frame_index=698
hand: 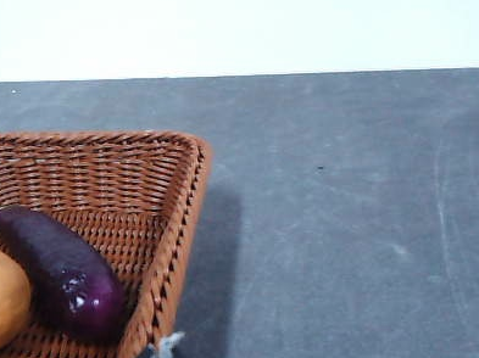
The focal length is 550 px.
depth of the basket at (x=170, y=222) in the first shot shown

~31.0 centimeters

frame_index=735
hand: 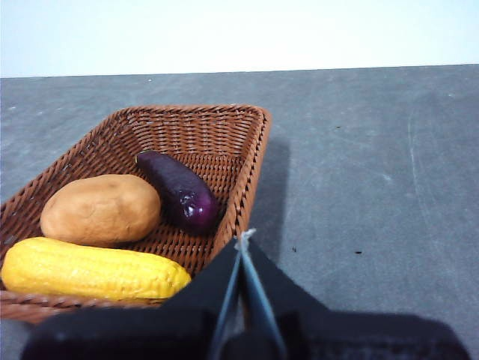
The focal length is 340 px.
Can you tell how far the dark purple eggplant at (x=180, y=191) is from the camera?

~28.0 centimeters

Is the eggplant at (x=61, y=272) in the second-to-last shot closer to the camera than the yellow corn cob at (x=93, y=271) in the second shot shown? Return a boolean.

false

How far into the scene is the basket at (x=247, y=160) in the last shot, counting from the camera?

~30.2 centimeters

